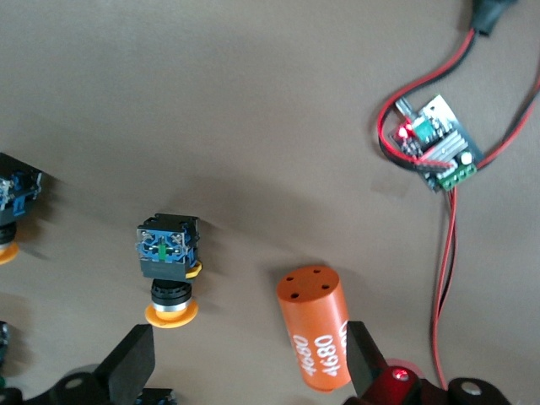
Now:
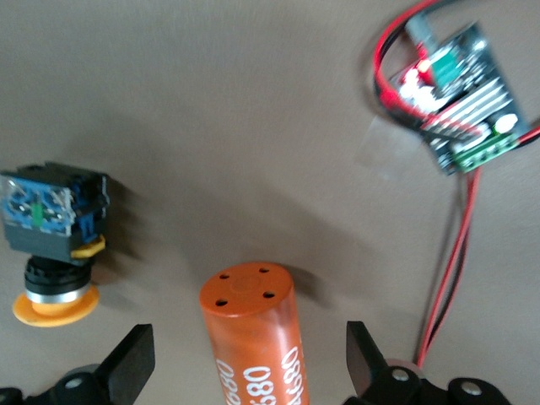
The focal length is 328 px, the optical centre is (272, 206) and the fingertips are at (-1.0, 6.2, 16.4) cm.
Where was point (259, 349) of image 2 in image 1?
[323, 324]
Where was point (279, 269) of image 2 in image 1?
[327, 269]
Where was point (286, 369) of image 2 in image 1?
[342, 336]
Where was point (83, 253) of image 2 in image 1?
[191, 274]
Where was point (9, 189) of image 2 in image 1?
[143, 237]
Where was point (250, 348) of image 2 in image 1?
[317, 323]
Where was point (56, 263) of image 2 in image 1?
[176, 283]
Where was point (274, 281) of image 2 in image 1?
[326, 277]
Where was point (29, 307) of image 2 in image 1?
[154, 315]
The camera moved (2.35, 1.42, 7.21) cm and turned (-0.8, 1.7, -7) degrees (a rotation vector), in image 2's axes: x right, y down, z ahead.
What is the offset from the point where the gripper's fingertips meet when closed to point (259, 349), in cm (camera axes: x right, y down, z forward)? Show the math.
Same point in image 1: (323, 324)
Lens distortion: small
Without the rotation = (323, 324) rotated by (0.8, -1.7, 7) degrees = (299, 323)
Shift in x = 299 - 259 = 40 px
Pixels from centre = 299 - 272 = 27 px
Depth = (focal length · move right - pixels from centre · move ahead) / shift = (328 · 2.35 - 27 · 7.21) / 40 = (770.8 - 194.67) / 40 = 576.13 / 40 = 14.4 cm
Right of the camera = (x - centre x) · depth / focal length = (259 - 272) · 14.4 / 328 = -0.6 cm
Down from the camera = (y - centre y) · depth / focal length = (349 - 206) · 14.4 / 328 = 6.3 cm
From the fingertips = (right, down, depth) - fingertips = (-0.6, 6.3, 14.4) - (-1.0, 6.2, 16.4) = (0.4, 0.1, -2.0) cm
Would the fingertips close on that exact spot? yes
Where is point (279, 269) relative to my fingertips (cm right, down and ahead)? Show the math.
Same point in image 1: (327, 269)
Lens distortion: small
Without the rotation = (327, 269) rotated by (0.8, -1.7, 7) degrees = (309, 270)
Shift in x = 309 - 279 = 30 px
Pixels from centre = 309 - 272 = 37 px
Depth = (focal length · move right - pixels from centre · move ahead) / shift = (328 · 2.35 - 37 · 7.21) / 30 = (770.8 - 266.77) / 30 = 504.03 / 30 = 16.8 cm
Right of the camera = (x - centre x) · depth / focal length = (279 - 272) · 16.8 / 328 = 0.4 cm
Down from the camera = (y - centre y) · depth / focal length = (269 - 206) · 16.8 / 328 = 3.2 cm
From the fingertips = (right, down, depth) - fingertips = (0.4, 3.2, 16.8) - (-1.0, 6.2, 16.4) = (1.4, -3.0, 0.4) cm
Would the fingertips close on that exact spot? no
